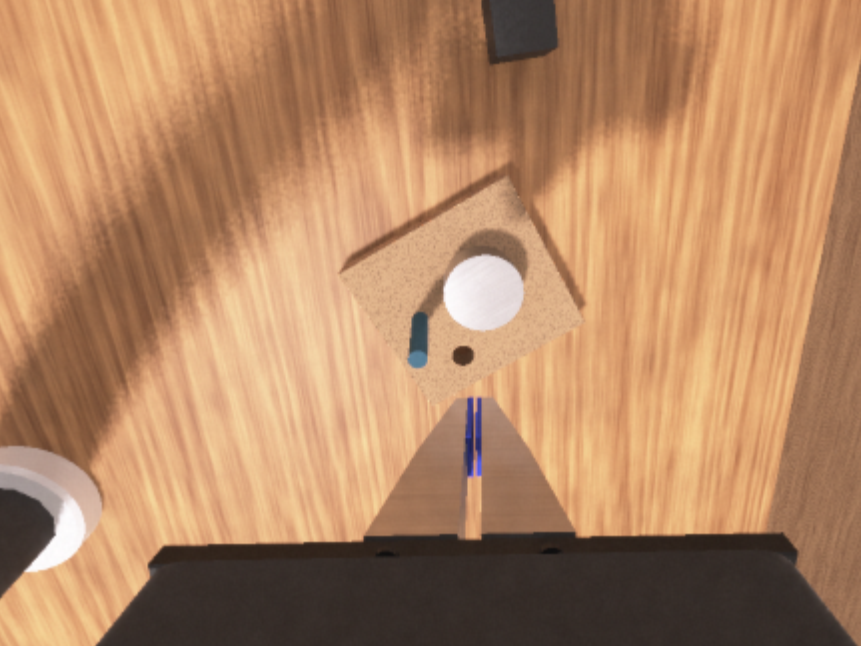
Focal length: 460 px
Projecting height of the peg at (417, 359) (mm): 52 millimeters
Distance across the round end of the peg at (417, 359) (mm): 10 millimeters
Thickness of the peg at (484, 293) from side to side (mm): 46 millimeters
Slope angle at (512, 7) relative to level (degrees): 0°
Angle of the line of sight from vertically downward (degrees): 24°
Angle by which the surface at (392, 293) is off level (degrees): 0°
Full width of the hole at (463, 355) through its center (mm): 15 millimeters
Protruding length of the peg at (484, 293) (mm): 22 millimeters
